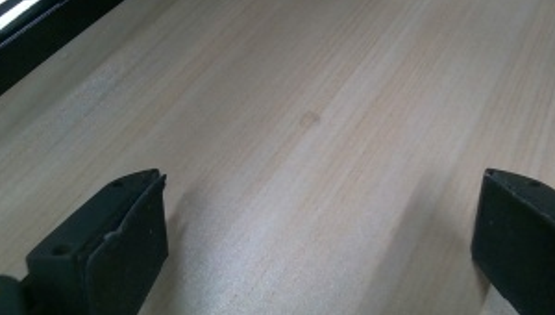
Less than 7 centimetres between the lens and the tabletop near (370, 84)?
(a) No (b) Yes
a
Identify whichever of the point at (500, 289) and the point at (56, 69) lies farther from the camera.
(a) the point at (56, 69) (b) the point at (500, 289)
a
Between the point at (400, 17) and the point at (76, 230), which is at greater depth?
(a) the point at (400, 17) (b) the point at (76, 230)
a
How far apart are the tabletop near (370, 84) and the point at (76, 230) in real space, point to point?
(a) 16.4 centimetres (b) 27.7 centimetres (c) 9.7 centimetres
c
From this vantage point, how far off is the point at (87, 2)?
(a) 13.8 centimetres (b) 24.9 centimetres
a
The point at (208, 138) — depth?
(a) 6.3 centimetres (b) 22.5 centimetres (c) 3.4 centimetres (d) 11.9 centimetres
d
